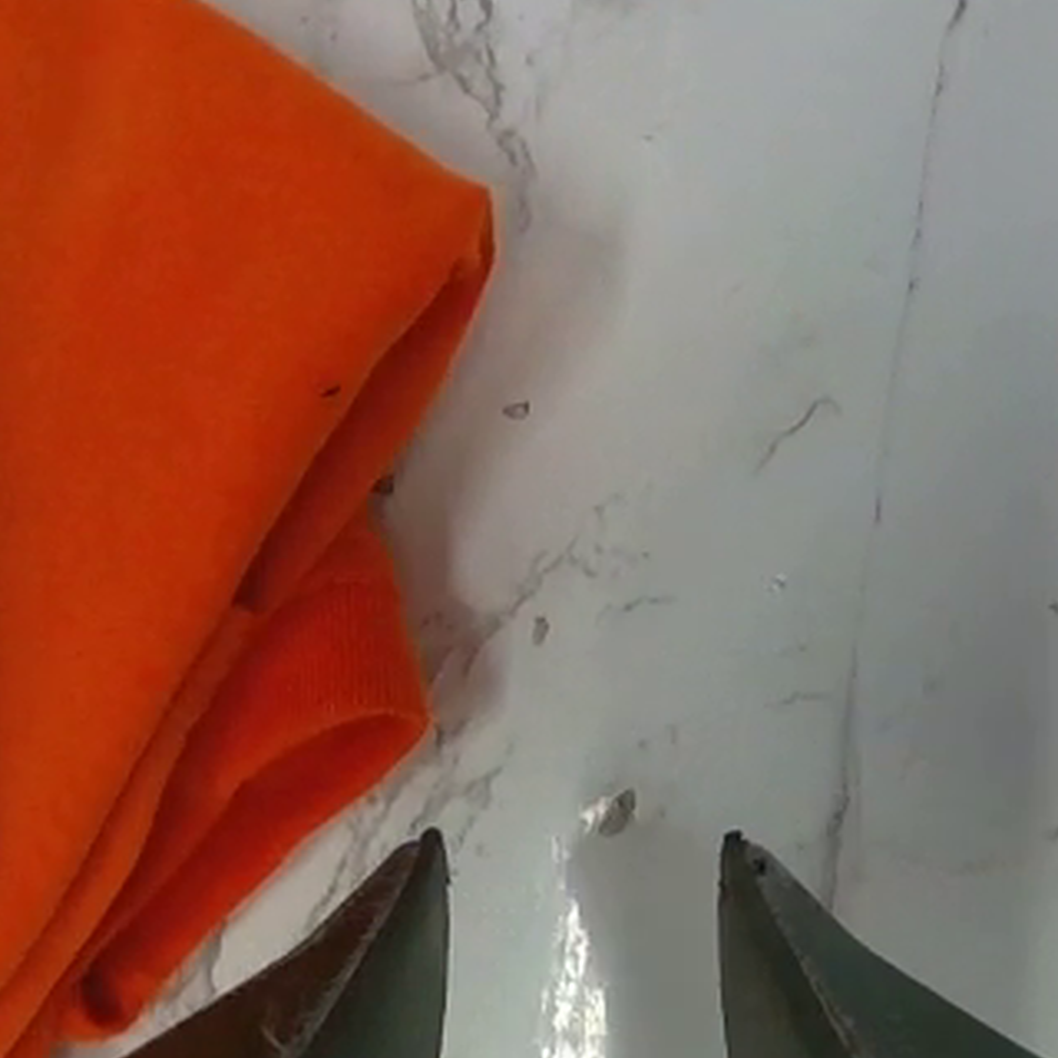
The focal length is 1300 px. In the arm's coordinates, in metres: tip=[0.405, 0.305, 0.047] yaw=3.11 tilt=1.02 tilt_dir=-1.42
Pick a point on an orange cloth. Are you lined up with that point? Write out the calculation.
Orange cloth: pixel (4, 325)
Going straight down, the gripper lands at: (643, 871)
Gap right in the picture ≈ -0.072 m
Gap up in the picture ≈ 0.070 m
Picture right, in the arm's axes = (cos(yaw), sin(yaw)) = (cos(3.11), sin(3.11)) = (-1.000, 0.032)
Picture up, in the arm's axes = (-sin(yaw), cos(yaw)) = (-0.032, -1.000)
Move = gap right * picture right + gap up * picture up = -0.072 * (-1.000, 0.032) + 0.070 * (-0.032, -1.000) = (0.070, -0.072) m
Target = tip + move = (0.405, 0.305) + (0.070, -0.072) = (0.475, 0.233) m
Length of the move = sqrt(0.070^2 + (-0.072)^2) = 0.100 m
Lined up (within 0.02 m)? 0.100 >= 0.02, so no
